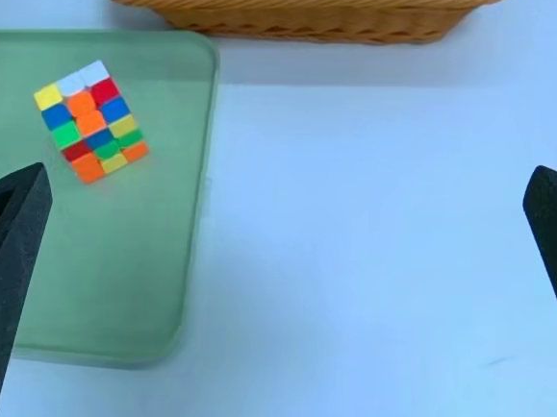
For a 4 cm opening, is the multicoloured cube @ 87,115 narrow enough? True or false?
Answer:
False
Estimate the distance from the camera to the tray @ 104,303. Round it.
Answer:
From where the picture was taken, the tray @ 104,303 is about 43 cm away.
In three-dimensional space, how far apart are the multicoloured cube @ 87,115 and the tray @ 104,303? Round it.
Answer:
In the real scene, the multicoloured cube @ 87,115 and the tray @ 104,303 are separated by 13 cm, point to point.
